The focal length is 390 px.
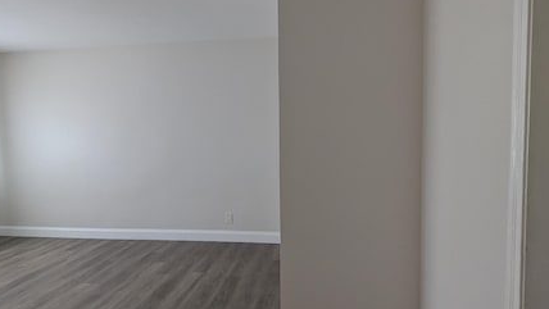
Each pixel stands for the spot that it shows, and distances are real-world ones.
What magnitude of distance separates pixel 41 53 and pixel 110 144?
151 centimetres

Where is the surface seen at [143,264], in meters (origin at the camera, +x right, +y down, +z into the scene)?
(-1.38, 1.15, 3.97)

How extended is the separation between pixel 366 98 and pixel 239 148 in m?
2.76

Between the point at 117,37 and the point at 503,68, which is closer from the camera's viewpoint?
the point at 503,68

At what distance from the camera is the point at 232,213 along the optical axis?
4.82 meters

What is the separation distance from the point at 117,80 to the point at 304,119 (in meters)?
3.52

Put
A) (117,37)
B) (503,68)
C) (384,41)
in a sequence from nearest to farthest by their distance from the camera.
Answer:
(503,68), (384,41), (117,37)

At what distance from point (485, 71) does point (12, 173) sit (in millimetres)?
5716

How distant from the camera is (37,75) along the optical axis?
16.4 ft

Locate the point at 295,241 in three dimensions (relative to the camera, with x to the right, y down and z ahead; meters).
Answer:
(0.12, 0.51, 2.26)

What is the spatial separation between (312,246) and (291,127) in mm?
697

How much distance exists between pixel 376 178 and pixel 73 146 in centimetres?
426

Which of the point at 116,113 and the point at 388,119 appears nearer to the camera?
the point at 388,119

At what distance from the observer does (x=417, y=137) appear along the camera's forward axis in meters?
2.17

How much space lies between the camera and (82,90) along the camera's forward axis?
4930mm

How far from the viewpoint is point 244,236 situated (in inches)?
189

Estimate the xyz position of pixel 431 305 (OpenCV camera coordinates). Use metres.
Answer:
(0.78, 0.76, 1.98)

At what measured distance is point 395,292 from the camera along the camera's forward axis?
2207 millimetres

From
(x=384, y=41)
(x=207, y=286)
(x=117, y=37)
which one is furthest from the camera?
(x=117, y=37)

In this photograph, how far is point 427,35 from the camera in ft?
6.75

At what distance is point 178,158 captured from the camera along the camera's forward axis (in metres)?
4.86

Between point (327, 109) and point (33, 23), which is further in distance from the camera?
point (33, 23)

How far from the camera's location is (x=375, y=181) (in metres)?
2.19
